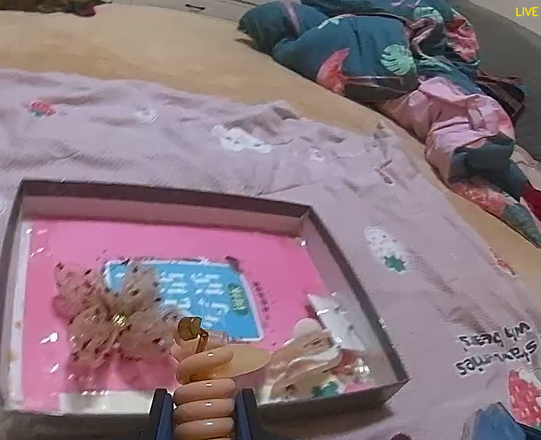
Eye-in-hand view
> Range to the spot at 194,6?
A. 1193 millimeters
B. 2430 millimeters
B
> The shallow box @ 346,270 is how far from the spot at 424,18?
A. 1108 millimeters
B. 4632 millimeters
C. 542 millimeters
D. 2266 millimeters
A
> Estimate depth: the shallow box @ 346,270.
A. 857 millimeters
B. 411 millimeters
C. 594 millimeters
B
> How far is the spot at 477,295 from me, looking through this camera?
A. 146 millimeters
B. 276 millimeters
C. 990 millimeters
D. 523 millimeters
D
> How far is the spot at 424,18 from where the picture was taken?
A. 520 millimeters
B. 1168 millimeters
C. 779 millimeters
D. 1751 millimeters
B
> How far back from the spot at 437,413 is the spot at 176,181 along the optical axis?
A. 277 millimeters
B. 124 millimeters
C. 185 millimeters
B
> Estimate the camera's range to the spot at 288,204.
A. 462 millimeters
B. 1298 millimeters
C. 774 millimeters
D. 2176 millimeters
A
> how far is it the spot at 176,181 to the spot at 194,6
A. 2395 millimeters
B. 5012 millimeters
A
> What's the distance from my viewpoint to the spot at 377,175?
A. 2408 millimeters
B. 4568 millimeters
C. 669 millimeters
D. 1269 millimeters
C
